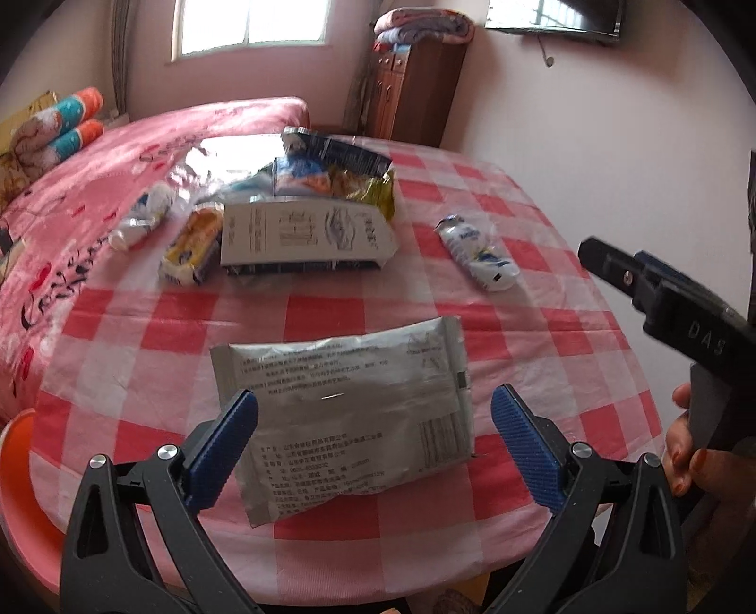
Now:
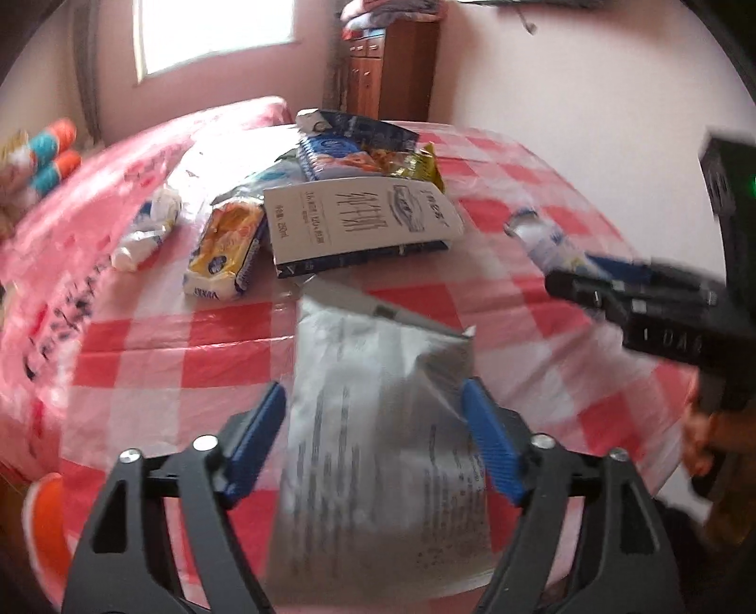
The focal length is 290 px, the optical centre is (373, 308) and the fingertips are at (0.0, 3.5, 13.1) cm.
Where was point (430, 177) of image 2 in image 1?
[381, 201]
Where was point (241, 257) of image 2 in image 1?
[202, 254]
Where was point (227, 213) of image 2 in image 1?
[201, 216]
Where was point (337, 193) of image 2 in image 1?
[280, 211]
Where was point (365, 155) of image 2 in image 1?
[324, 176]
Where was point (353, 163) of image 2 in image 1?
[309, 184]
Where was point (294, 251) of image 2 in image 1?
[236, 256]
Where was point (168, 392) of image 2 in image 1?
[130, 349]
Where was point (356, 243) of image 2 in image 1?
[287, 255]
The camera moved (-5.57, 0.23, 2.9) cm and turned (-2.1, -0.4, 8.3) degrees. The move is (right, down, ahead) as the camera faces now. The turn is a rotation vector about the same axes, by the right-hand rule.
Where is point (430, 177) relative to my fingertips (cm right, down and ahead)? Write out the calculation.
In image 1: (381, 201)
Lens distortion: too large to triangulate
Depth by eye ≈ 23.9 cm
Right of the camera ≈ 5.1 cm
Down from the camera ≈ -11.8 cm
From the fingertips = (right, down, depth) − fingertips = (5.1, -11.8, 23.9) − (0.0, 3.5, 13.1) = (5.1, -15.3, 10.8) cm
Would the fingertips close on that exact spot? no
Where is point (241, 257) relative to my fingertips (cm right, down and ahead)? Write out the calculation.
In image 1: (202, 254)
Lens distortion: too large to triangulate
Depth by eye ≈ 17.0 cm
Right of the camera ≈ -8.5 cm
Down from the camera ≈ -3.3 cm
From the fingertips = (right, down, depth) − fingertips = (-8.5, -3.3, 17.0) − (0.0, 3.5, 13.1) = (-8.5, -6.8, 3.9) cm
Would the fingertips close on that exact spot? no
